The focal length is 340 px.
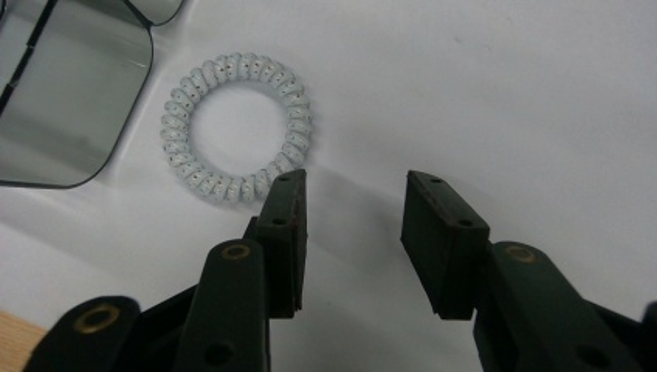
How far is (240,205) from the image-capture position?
0.120 metres

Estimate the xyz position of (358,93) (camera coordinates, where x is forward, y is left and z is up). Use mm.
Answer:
(123, -11, 33)

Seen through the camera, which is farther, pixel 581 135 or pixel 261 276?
pixel 581 135

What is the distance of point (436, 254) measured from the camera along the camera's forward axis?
0.247 feet

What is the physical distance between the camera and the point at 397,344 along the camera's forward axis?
0.380 ft

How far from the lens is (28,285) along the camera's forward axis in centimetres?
11.9

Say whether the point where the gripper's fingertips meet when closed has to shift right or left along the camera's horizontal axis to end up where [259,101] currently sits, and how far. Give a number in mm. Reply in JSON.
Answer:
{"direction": "left", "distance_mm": 34}

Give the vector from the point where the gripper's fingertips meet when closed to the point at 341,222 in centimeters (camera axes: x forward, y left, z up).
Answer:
(0.7, 0.4, -0.6)

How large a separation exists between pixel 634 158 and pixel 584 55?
0.042 m

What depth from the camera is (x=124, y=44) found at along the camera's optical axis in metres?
0.124

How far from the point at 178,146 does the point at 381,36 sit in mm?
83

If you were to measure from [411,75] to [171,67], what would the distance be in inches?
3.48

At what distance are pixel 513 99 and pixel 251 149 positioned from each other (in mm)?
97

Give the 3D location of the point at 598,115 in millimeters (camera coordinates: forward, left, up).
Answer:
(122, -99, 26)

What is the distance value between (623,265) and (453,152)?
0.235ft

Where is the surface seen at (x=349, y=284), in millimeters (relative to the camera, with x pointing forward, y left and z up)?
(118, -8, -34)

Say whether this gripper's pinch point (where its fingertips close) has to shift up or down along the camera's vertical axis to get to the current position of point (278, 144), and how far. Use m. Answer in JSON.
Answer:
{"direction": "up", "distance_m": 0.021}

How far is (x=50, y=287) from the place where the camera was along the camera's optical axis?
0.118m

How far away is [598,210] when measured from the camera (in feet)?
0.391

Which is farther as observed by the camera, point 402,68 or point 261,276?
point 402,68

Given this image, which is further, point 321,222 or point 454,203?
point 321,222

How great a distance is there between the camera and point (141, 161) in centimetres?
12.1

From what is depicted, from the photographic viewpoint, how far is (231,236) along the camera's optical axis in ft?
0.390

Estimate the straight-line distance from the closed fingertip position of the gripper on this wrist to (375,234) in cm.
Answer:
1.5
